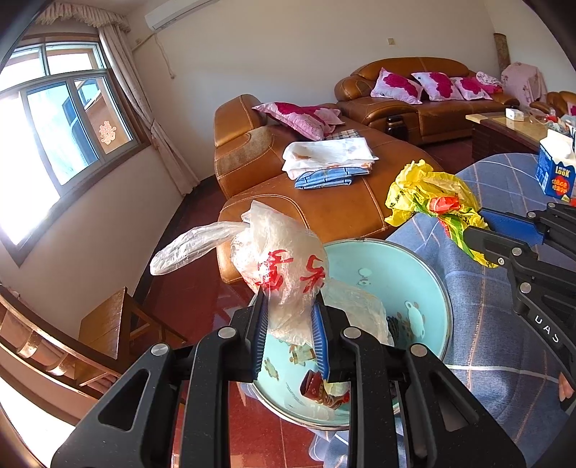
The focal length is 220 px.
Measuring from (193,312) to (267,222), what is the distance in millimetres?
1229

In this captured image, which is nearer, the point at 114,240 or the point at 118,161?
the point at 114,240

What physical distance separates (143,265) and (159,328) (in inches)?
34.23

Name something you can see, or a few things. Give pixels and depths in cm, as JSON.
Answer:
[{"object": "wooden chair", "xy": [108, 324], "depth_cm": 55.5}, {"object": "light blue basin", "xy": [414, 266], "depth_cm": 21.9}]

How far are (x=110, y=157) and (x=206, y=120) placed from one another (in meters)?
1.153

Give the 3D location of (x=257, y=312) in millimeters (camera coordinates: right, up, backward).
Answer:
(-13, -32, -90)

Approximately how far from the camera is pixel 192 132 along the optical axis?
7.024 feet

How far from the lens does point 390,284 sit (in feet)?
0.902

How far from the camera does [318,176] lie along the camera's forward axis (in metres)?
0.807

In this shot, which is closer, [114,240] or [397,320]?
[397,320]

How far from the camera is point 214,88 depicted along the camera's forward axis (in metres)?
1.903

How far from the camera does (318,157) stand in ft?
2.910

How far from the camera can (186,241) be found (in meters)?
0.129

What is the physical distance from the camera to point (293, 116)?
1191 millimetres

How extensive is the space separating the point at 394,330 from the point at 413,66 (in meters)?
2.679

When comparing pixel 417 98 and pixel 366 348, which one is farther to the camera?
pixel 417 98

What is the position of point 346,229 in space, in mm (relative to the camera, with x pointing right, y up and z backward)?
(190, 22, -713)

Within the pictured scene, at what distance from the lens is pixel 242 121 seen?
1148 millimetres
